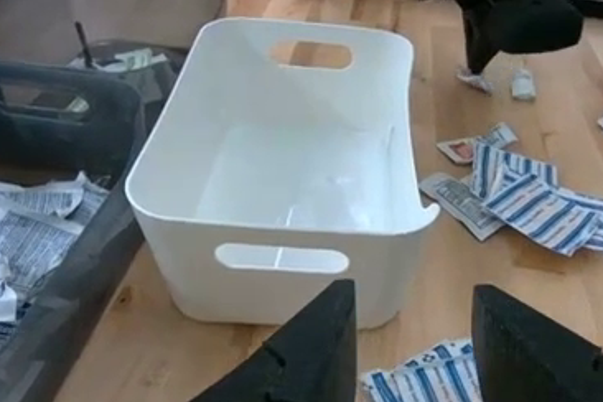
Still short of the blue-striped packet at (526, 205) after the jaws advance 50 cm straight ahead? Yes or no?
no
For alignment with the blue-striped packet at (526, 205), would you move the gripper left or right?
right
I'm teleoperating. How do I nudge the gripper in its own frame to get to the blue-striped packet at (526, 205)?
9.2 cm right; 6.1 cm down; 23.9 cm forward
